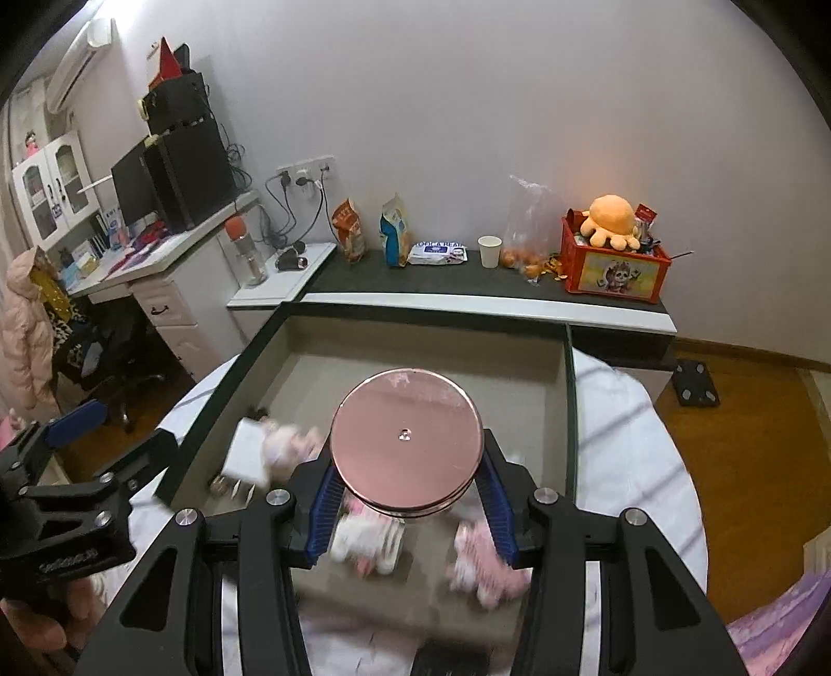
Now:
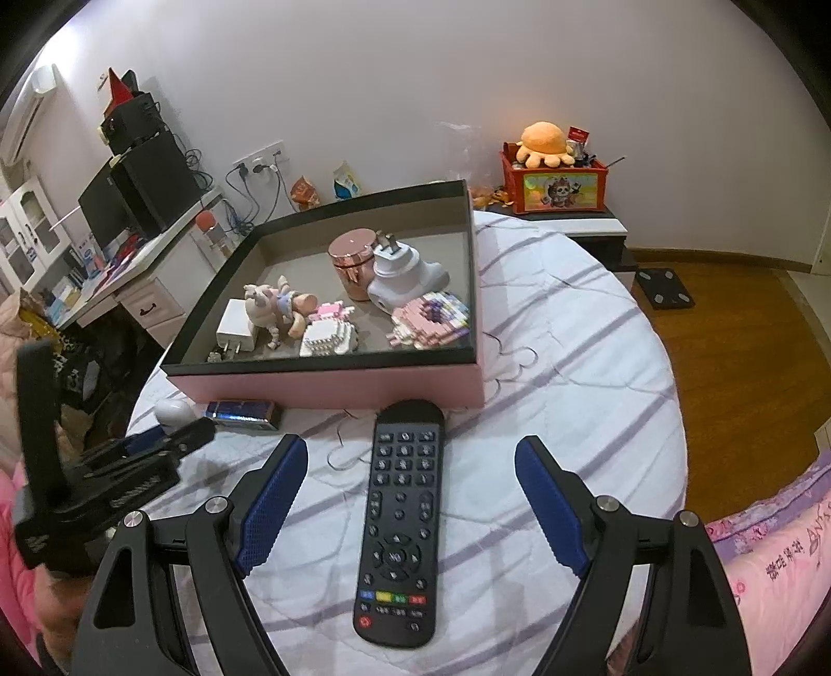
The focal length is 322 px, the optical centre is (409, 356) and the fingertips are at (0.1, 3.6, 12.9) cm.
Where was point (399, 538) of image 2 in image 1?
out of view
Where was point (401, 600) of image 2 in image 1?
out of view
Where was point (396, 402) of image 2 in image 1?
[442, 638]
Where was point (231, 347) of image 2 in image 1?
[242, 487]
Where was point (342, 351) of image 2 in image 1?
[387, 568]
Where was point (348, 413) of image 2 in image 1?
[385, 626]
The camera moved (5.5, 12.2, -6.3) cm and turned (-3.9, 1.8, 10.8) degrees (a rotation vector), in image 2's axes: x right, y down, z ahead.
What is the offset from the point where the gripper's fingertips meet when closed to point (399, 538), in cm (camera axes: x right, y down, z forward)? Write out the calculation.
Match in image 1: out of view, so can't triangulate
Depth by eye ~ 15.4 cm
Right of the camera ~ -0.6 cm
Down from the camera ~ 9.8 cm
From the fingertips = (right, down, depth) - fingertips = (-0.6, 9.8, 15.4) - (0.1, 3.6, 12.9) = (-0.7, 6.2, 2.5) cm
Would closing now pinch that exact spot? no
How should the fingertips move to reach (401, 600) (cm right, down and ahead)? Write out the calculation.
Match in image 1: out of view, so can't triangulate
Depth by eye ~ 13.2 cm
Right of the camera ~ -0.4 cm
Down from the camera ~ 12.7 cm
From the fingertips = (right, down, depth) - fingertips = (-0.4, 12.7, 13.2) - (0.1, 3.6, 12.9) = (-0.5, 9.1, 0.3) cm
Would closing now pinch that exact spot? no
